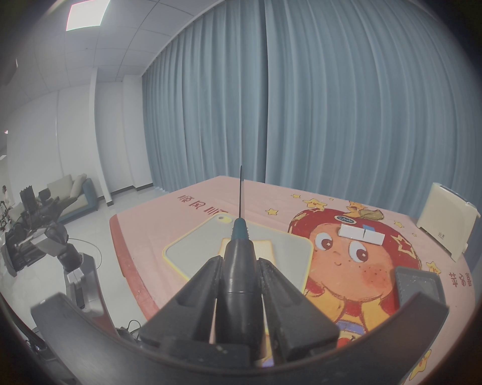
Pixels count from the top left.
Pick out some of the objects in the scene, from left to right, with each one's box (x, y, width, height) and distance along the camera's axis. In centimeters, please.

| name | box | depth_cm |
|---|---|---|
| gray cutting board | [163, 213, 150, 79] | 22.1 |
| bread slice | [218, 238, 58, 28] | 22.5 |

